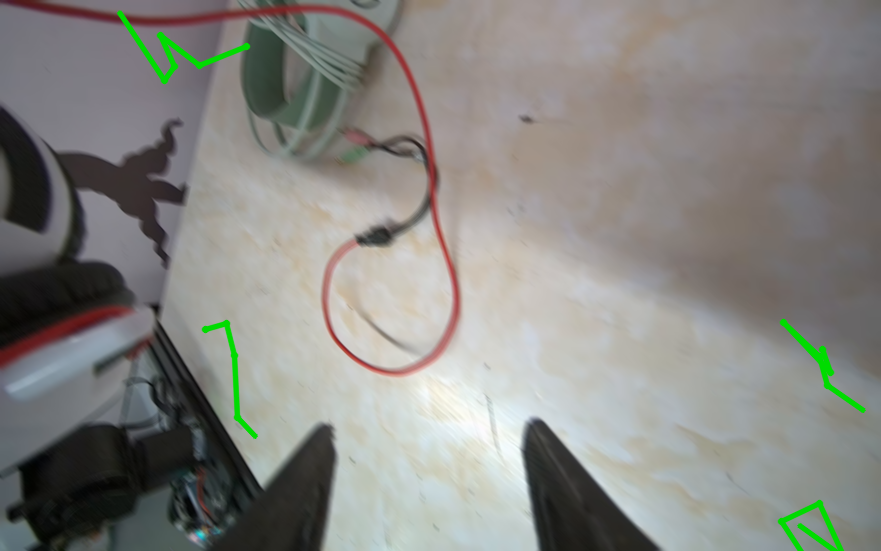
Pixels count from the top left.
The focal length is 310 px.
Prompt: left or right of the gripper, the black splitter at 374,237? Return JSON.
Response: {"answer": "left"}

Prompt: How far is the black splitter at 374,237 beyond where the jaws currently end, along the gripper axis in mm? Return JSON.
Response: {"answer_mm": 186}

